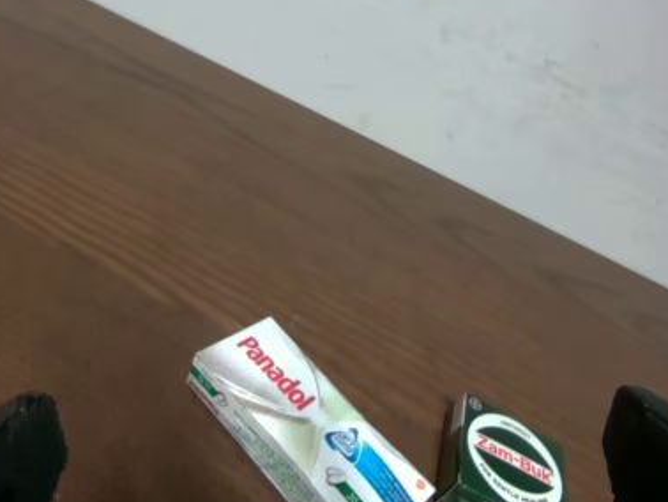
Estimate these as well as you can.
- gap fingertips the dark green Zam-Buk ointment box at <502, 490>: 23.0 centimetres.
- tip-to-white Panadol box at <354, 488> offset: Right by 1.5 centimetres / down by 14.0 centimetres / forward by 9.8 centimetres.
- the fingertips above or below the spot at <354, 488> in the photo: Above.
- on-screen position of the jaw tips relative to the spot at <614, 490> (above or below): Above.
